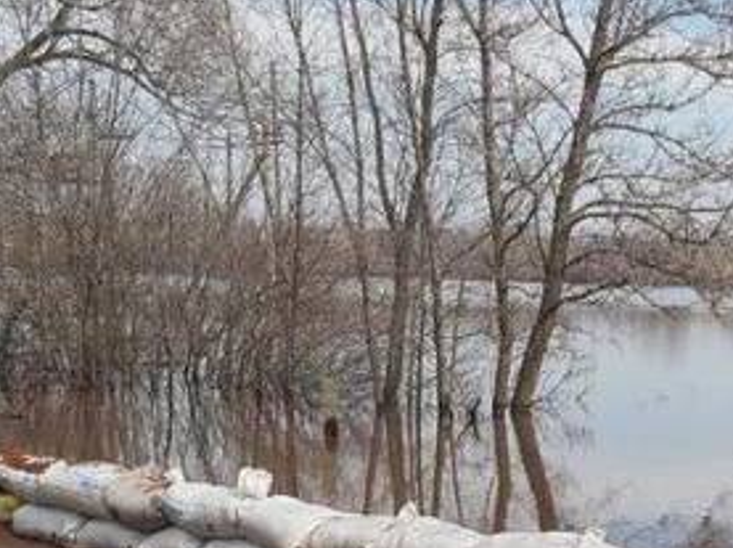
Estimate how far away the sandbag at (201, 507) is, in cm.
735.9
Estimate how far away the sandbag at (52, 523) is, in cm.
809.4
